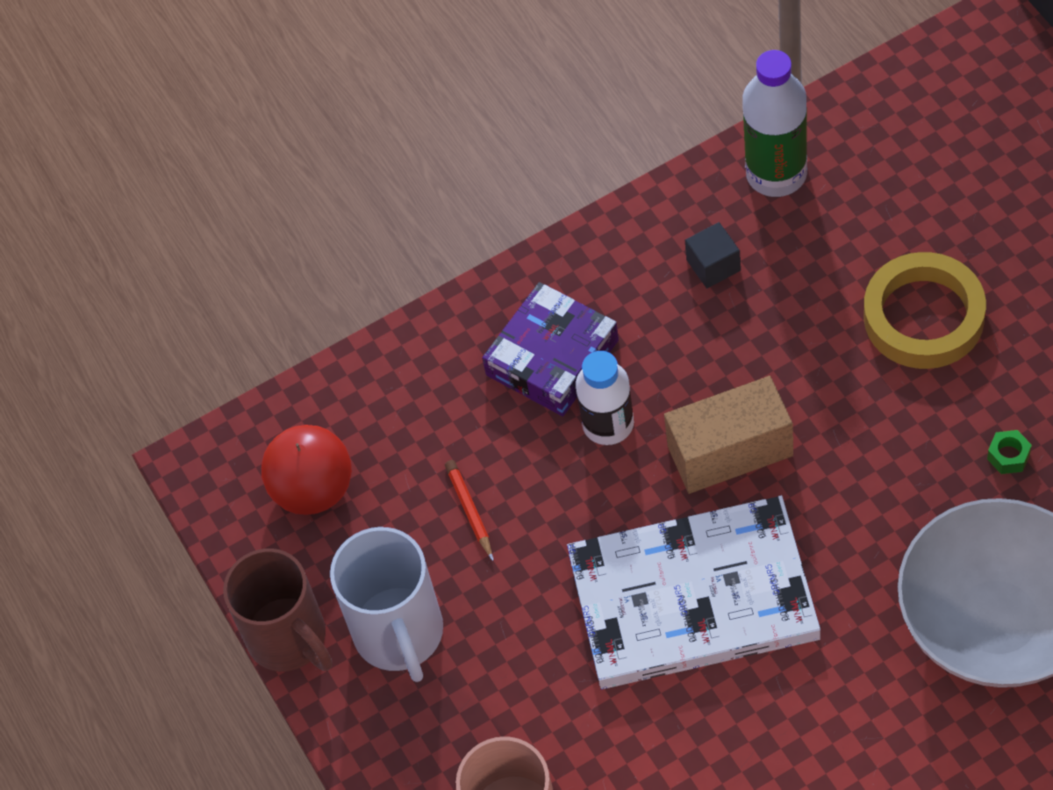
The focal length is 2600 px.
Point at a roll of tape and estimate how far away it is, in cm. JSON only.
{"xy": [931, 272], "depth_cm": 231.9}
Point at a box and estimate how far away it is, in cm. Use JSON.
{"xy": [729, 434], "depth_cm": 220.7}
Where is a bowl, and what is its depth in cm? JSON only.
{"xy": [984, 592], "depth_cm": 217.4}
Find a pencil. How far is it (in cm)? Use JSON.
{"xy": [469, 506], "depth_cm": 225.6}
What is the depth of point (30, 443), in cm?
339.0
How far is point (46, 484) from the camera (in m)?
3.36
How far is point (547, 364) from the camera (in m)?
2.29
